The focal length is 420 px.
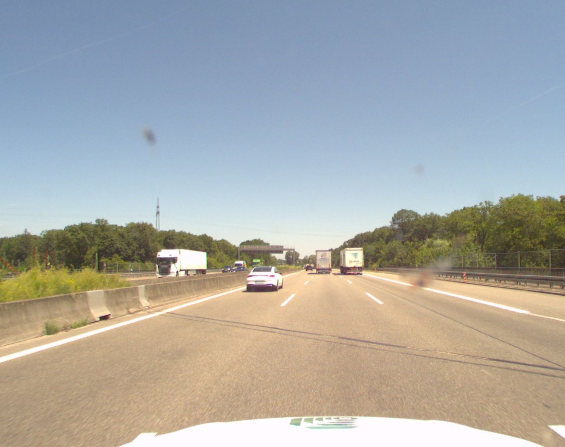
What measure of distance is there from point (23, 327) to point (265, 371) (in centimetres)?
654

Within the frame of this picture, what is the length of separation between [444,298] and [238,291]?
1340 centimetres

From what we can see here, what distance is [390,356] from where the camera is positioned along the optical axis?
6887 mm

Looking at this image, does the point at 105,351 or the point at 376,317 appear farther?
the point at 376,317

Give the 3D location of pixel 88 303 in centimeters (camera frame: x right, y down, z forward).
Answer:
(-545, 229, 1227)

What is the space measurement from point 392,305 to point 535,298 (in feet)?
22.3

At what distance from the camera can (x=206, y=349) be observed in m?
8.05

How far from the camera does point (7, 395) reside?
548cm

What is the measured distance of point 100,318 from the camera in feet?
40.8

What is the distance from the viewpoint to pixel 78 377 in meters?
6.25

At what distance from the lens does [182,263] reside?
60.6 m

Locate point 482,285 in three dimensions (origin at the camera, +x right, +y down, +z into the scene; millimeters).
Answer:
(12958, 3949, 25653)

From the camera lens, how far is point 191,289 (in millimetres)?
21134

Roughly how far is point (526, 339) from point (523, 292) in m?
13.6

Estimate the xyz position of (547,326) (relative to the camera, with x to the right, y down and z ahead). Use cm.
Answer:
(645, 244, 944)

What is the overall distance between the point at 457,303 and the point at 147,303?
462 inches

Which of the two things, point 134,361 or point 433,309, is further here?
point 433,309

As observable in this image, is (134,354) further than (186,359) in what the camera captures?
Yes

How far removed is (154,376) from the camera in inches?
241

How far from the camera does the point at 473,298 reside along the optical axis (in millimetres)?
17713

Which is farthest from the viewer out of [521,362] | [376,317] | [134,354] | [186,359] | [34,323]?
[376,317]

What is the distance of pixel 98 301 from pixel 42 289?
6.27 feet

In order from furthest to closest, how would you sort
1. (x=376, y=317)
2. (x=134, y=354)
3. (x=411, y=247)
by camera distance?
(x=411, y=247)
(x=376, y=317)
(x=134, y=354)
